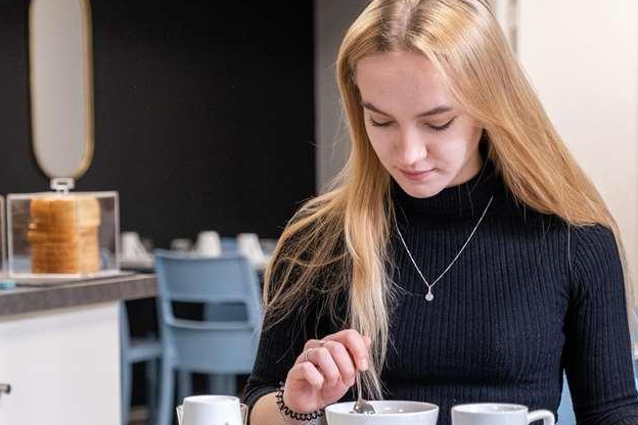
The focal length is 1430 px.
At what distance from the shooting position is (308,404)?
1.63m

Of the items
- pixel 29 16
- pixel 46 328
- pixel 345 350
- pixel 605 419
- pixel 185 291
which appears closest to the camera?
pixel 345 350

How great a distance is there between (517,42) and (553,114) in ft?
1.27

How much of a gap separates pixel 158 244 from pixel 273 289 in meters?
4.90

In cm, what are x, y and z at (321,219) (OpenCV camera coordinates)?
(0, 1, 203)

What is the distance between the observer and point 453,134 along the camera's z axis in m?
1.78

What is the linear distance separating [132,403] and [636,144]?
265cm

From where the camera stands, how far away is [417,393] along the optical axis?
1873 millimetres

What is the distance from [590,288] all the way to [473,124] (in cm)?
28

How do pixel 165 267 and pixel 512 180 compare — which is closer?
pixel 512 180

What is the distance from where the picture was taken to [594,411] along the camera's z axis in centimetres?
188

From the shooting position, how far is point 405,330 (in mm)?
1894

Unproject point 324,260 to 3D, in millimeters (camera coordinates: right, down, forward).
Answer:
(8, 66, 1985)

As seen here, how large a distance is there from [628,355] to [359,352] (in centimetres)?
52

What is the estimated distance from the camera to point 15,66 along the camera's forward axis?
247 inches

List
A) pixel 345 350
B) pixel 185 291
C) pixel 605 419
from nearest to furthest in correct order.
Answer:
pixel 345 350, pixel 605 419, pixel 185 291

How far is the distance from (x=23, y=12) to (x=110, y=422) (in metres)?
3.44

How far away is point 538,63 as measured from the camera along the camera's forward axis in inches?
263

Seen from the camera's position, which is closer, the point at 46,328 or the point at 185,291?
the point at 46,328

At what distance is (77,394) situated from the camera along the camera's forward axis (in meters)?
3.16

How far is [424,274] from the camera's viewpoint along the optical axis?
1943mm

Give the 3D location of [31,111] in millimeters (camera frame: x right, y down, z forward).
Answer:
(-1274, -446, 6321)
